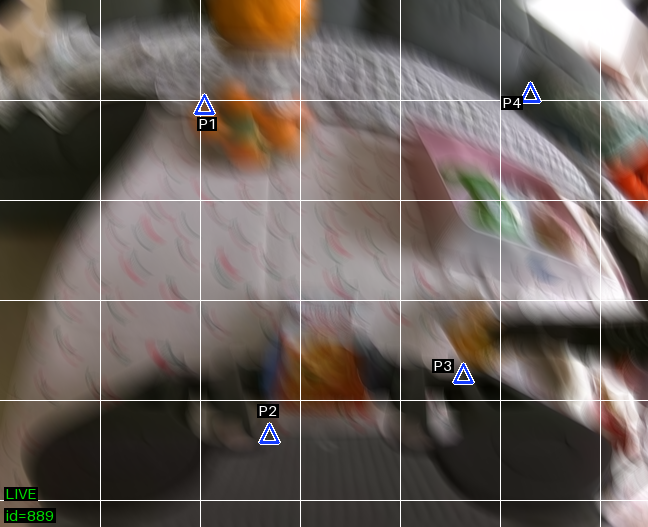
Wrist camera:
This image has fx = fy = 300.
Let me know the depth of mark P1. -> approximately 22.3 centimeters
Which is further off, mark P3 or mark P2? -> mark P3
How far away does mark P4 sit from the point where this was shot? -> approximately 69.8 centimeters
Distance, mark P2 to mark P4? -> approximately 117.1 centimeters
